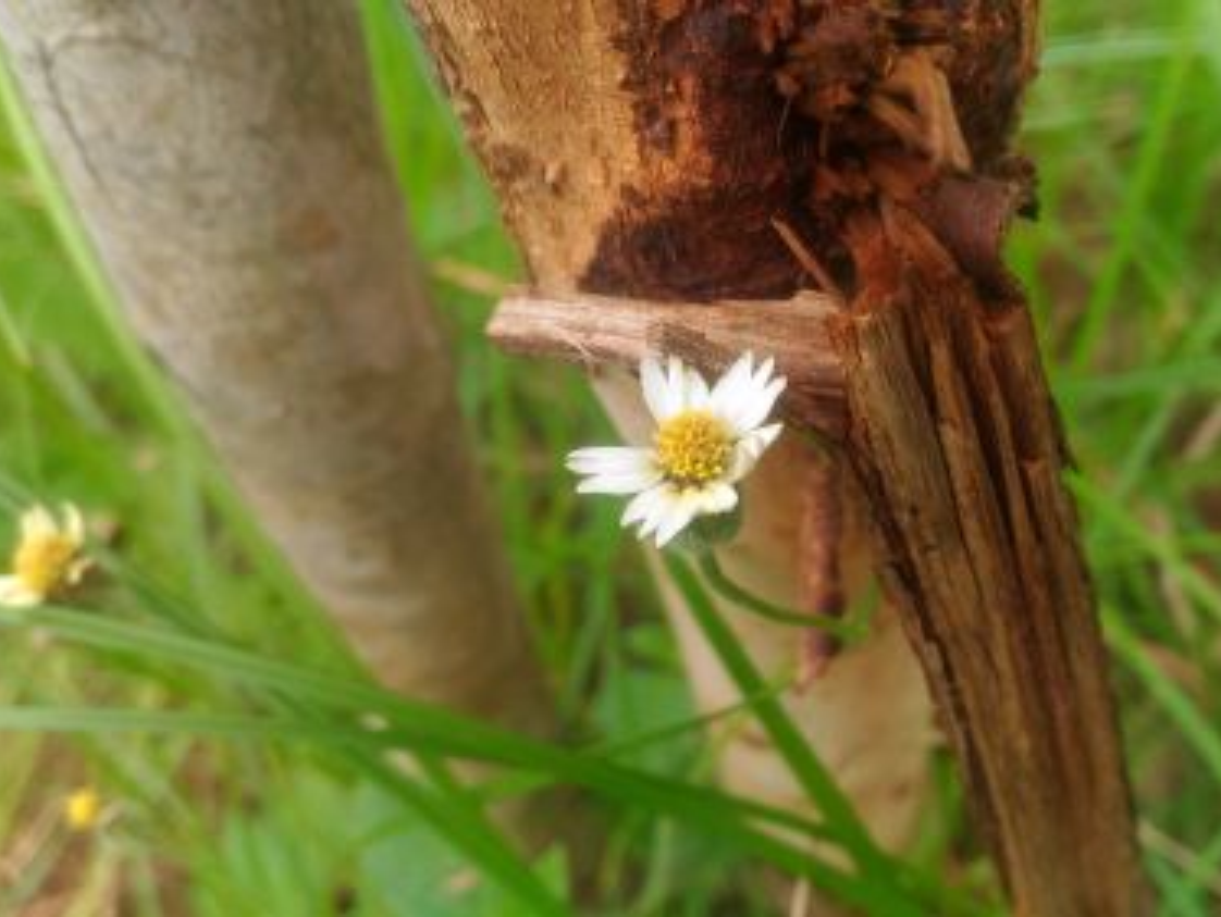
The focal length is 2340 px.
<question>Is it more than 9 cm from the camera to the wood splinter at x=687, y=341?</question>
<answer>Yes</answer>
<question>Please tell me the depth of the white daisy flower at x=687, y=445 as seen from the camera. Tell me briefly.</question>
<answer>Estimated at 18.1 cm.</answer>
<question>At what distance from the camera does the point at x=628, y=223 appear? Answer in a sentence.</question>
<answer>It's 18.6 cm away.</answer>
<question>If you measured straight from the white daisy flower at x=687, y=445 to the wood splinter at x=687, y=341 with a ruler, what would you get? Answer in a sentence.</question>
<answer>The distance is about 0.8 cm.</answer>
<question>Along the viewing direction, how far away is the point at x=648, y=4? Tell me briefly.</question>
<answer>Estimated at 17.3 cm.</answer>
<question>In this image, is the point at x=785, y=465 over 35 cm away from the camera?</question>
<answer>No</answer>
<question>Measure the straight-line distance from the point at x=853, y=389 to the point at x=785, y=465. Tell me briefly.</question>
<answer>3.4 cm or so.</answer>
